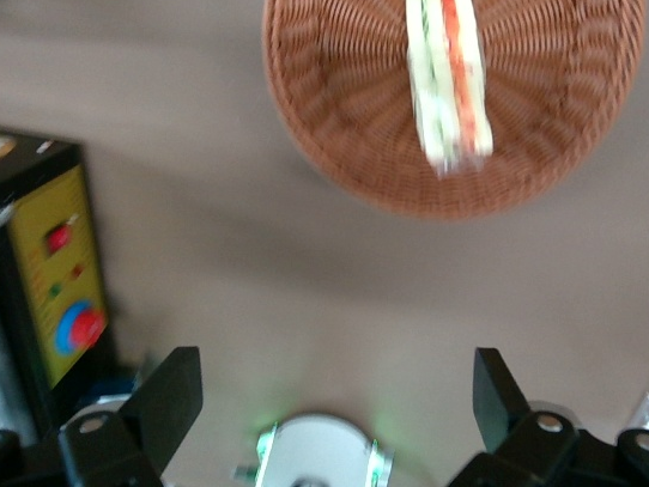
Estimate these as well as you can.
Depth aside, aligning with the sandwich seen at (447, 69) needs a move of 7 centimetres right and 12 centimetres up.
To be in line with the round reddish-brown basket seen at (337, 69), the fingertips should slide 2 centimetres left.
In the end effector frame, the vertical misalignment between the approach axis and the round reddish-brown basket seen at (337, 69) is 13 centimetres up.
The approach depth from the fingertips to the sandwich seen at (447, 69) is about 20 centimetres.
